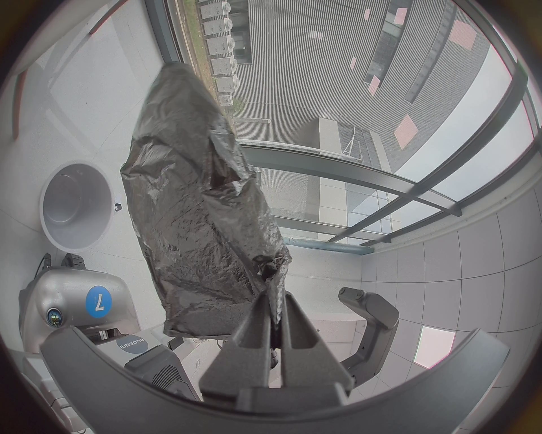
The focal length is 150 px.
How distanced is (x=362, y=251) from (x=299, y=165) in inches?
117.74

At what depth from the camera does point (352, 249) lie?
2.993 m

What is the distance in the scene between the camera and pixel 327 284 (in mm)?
3362

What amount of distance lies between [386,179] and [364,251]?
101.47 inches

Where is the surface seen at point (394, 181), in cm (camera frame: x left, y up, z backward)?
(-102.3, 28.5, -96.7)

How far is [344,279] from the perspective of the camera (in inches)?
132.13

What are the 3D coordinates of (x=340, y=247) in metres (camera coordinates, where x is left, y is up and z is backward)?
(-1.566, -0.696, -3.030)

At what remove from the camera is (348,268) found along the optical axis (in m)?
3.422

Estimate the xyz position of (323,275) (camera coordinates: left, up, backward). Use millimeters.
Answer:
(-1343, -1471, -3423)

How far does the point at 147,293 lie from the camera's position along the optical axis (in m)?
0.632

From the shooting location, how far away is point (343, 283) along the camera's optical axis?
3.322 metres

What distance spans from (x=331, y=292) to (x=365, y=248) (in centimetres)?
138.8

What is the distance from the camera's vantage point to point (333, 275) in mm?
3401

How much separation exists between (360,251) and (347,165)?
2754 millimetres

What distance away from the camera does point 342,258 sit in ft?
11.430

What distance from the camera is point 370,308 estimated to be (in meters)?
0.185
